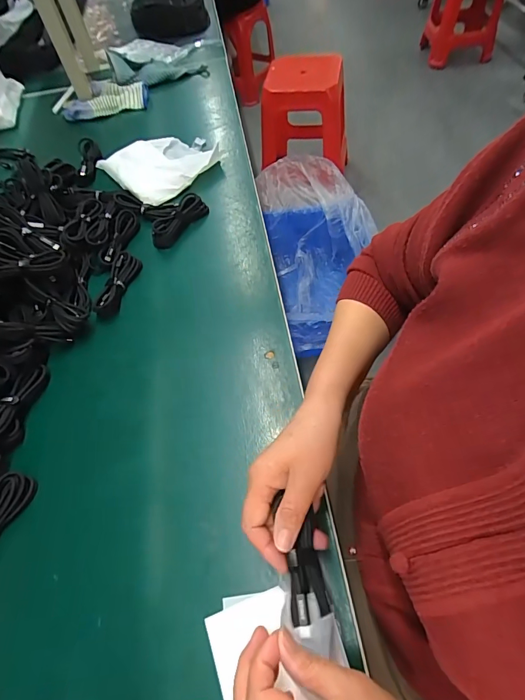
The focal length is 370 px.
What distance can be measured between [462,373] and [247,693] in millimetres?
233

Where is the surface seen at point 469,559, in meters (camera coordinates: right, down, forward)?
(0.107, 0.109, 0.194)

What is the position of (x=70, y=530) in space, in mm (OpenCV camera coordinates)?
(-189, 177, 366)

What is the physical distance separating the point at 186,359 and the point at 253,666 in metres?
0.31

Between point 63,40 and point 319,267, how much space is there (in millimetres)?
1058

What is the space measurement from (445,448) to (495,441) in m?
0.03

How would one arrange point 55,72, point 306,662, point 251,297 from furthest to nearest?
point 55,72 → point 251,297 → point 306,662

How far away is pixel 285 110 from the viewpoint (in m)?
1.71

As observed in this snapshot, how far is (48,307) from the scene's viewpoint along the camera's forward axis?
19.55 inches

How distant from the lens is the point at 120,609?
33.4 cm

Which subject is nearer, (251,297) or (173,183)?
(251,297)

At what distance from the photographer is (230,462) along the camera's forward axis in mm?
390

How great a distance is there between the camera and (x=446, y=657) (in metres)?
0.20

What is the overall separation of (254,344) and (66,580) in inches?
12.01

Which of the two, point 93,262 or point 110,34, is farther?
point 110,34

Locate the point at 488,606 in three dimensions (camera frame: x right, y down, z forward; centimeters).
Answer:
(11.0, 12.5, 18.2)

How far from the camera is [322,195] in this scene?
4.743ft

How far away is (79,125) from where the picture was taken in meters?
0.82

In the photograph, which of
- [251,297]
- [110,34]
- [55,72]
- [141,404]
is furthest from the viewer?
[110,34]

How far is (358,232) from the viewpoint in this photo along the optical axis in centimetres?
131.8

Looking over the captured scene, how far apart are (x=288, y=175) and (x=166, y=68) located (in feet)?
2.47

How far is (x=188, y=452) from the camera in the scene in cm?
39.7

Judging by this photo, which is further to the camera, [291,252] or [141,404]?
[291,252]
